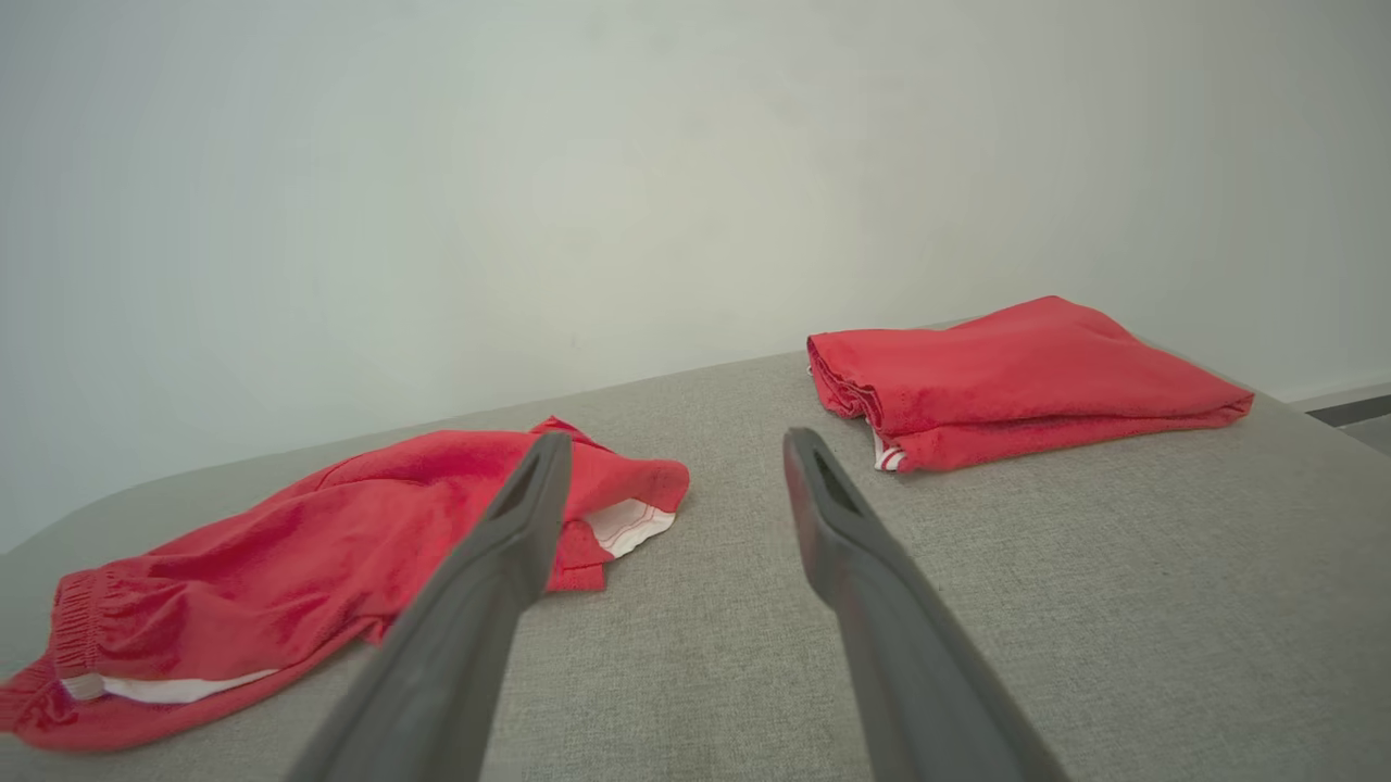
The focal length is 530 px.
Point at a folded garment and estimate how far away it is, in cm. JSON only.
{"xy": [1012, 381], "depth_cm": 28.8}
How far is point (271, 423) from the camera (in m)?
0.68
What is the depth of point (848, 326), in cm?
62.9
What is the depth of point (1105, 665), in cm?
18.6
